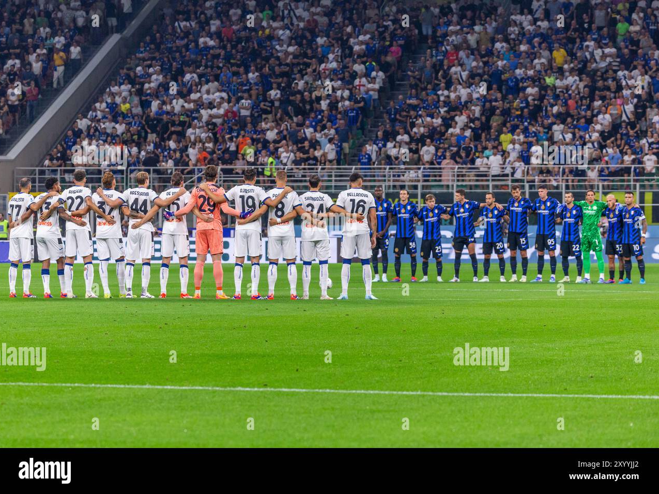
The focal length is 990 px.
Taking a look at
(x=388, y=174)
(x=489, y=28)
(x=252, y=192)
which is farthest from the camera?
(x=489, y=28)

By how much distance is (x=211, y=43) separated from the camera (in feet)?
148

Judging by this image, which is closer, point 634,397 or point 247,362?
point 634,397

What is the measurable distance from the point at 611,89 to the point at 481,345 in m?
26.8

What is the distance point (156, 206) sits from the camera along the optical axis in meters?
18.5

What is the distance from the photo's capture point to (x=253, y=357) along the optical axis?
10796mm

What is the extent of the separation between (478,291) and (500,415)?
46.4ft

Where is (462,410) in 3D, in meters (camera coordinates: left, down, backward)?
(-1.07, 1.32, -7.96)

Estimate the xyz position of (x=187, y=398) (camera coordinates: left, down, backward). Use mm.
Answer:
(1212, 1289, -8413)

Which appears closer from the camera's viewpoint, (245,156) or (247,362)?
(247,362)

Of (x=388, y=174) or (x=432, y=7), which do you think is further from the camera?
(x=432, y=7)

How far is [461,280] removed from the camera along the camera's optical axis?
1055 inches

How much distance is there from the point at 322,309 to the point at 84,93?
3228 centimetres

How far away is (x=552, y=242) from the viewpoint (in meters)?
26.1

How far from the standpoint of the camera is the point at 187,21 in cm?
4653

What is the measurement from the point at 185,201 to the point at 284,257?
2195mm

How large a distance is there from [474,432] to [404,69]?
119ft

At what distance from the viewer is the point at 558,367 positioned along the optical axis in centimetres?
1017

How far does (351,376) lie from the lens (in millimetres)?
9539

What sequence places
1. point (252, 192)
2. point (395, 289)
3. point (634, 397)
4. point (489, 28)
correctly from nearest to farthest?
point (634, 397), point (252, 192), point (395, 289), point (489, 28)

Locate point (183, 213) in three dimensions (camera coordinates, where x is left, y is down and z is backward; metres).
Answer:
(2.74, -0.63, -18.50)

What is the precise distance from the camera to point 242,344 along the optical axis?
11.8m
